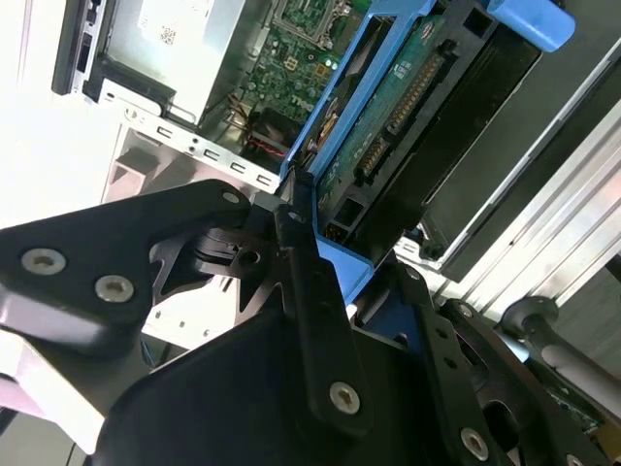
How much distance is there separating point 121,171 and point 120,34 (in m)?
0.213

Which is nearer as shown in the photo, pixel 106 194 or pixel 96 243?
pixel 96 243

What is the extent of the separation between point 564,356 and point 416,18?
0.547 meters

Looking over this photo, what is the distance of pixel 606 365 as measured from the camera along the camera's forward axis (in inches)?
73.25

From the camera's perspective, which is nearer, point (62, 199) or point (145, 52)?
point (145, 52)

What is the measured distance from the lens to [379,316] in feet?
0.407

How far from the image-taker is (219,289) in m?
0.575

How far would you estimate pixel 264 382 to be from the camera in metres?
0.071

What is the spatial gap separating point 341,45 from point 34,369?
39.8cm

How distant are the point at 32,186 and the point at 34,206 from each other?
2.9cm

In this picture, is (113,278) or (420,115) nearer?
(113,278)

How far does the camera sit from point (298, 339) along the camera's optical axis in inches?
2.95

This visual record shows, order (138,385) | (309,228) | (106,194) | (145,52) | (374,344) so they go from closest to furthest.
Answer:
(138,385) → (374,344) → (309,228) → (145,52) → (106,194)

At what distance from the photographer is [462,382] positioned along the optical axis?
8.5cm

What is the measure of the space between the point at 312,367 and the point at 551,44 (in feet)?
0.339

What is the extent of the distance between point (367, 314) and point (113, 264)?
0.083m

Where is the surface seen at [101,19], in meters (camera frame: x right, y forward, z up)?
(-0.139, 0.254, 0.140)

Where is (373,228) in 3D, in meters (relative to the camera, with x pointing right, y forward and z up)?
(0.022, 0.135, 0.001)

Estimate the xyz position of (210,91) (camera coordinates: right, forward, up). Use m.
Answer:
(-0.074, 0.285, 0.103)

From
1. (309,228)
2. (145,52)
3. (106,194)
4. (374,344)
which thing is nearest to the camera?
(374,344)

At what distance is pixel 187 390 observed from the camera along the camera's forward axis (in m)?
0.063

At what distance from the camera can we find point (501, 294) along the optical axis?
56.7 cm

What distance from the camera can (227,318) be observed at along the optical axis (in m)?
0.604
